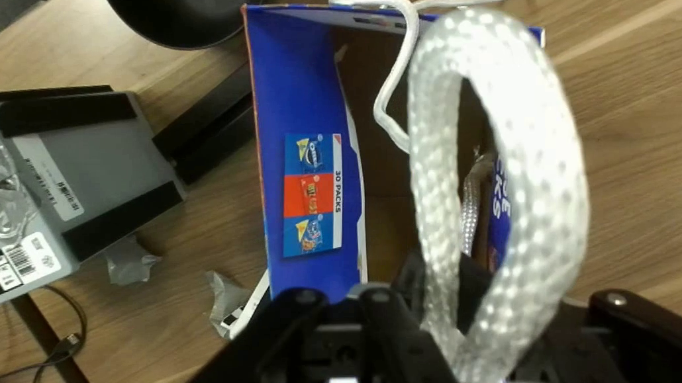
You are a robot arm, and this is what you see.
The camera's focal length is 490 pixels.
Find the distance between point (115, 126) and the camera. Round it. Write numbers in words. nineteen inches
What's the camera depth reading for point (277, 157)? Round it. Write numbers in words. twelve inches
Give the depth of point (214, 274) relative to the camera. Round it. Write numbers in words. twenty-three inches
how far apart point (2, 374) and point (140, 329)
Round it. Write numbers in words. nine inches
For this image, determine the depth of point (575, 114). Round it. Write numbers in words. nineteen inches
From this vantage point, how far off is point (140, 329)? Round it. Write numbers in words. twenty-five inches
Is it the case that point (2, 374) is closer to the camera than point (134, 250)? Write 1 for yes and 0 for no. 0
